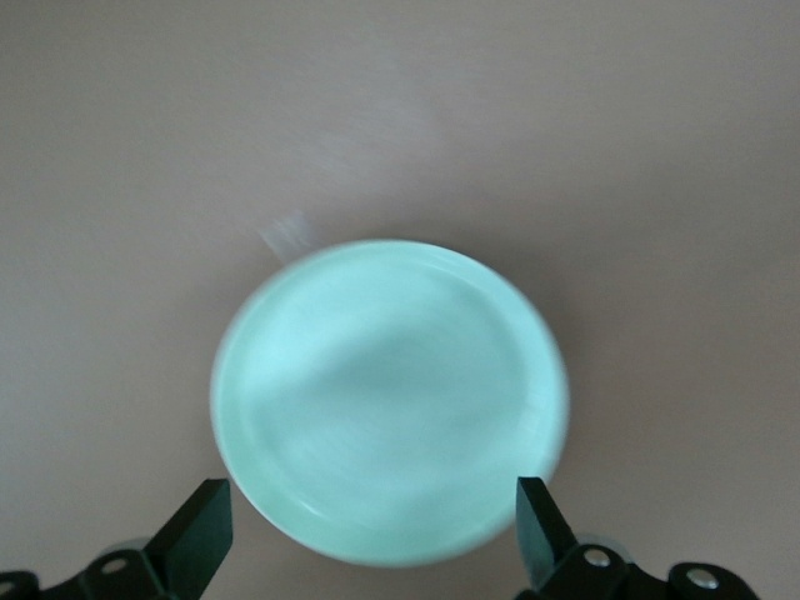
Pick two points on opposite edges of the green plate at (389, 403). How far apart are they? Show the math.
Actual size ≈ 18.4 cm
Edges: (277, 527), (498, 275)
Apparent size = √((498 − 277)² + (527 − 275)²) = 335 px
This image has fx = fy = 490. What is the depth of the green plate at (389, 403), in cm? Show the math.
Distance = focal length × actual size ÷ apparent size = 490 × 18.4 ÷ 335 = 26.9 cm
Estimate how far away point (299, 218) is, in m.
0.25
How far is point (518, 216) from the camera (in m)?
0.26
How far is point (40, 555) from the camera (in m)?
0.28
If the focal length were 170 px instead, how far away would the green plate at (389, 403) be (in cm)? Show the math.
Distance = focal length × actual size ÷ apparent size = 170 × 18.4 ÷ 335 = 9.3 cm
